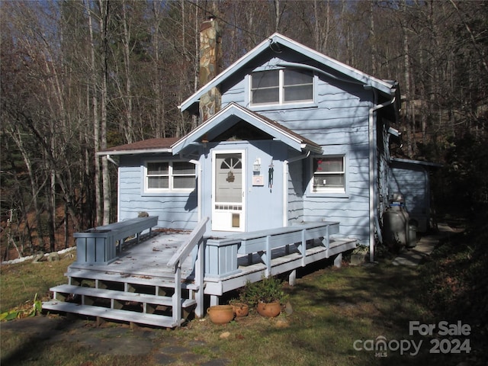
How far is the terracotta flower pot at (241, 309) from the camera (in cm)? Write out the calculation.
Edge pixels: (232, 308), (249, 308)
Actual size ~ 25.7 cm
Size in pixels = 249 - 232 = 17 px
Focal length ~ 420 px
Distance = focal length * actual size / size in pixels = 420 * 25.7 / 17 = 634.9 cm
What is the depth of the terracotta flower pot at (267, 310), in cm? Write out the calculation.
Edge pixels: (256, 309), (281, 309)
Actual size ~ 38.0 cm
Size in pixels = 281 - 256 = 25 px
Distance = focal length * actual size / size in pixels = 420 * 38.0 / 25 = 638.4 cm
